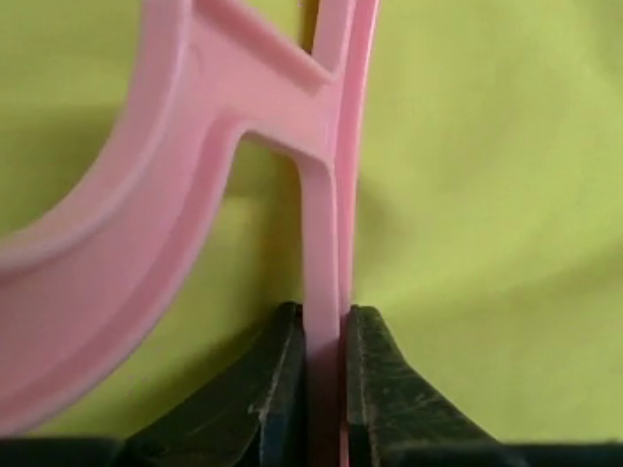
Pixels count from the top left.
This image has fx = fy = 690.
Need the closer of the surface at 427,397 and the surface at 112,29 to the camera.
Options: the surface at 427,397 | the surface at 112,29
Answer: the surface at 427,397
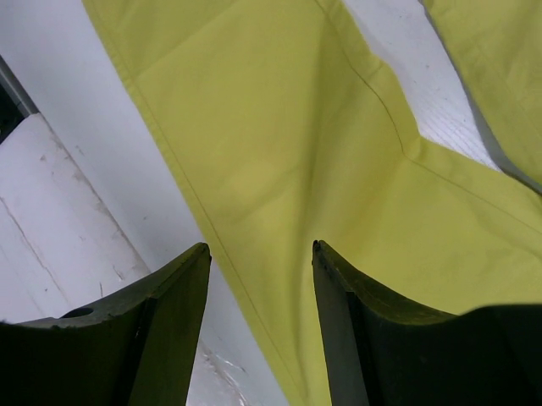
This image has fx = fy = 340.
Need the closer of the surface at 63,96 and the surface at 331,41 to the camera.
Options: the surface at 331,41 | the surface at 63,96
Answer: the surface at 331,41
